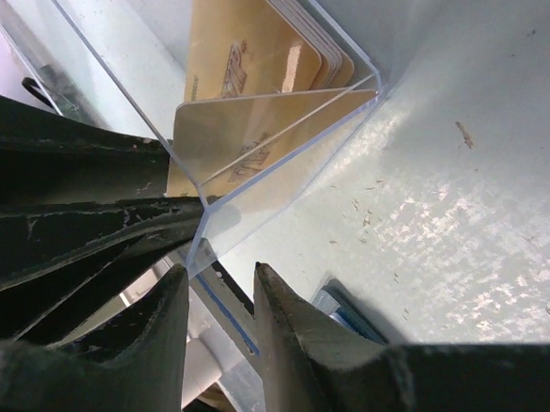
### Is the card holder near (x=230, y=75) inside 12 cm of the manipulator's finger tips? (Y/N)
Y

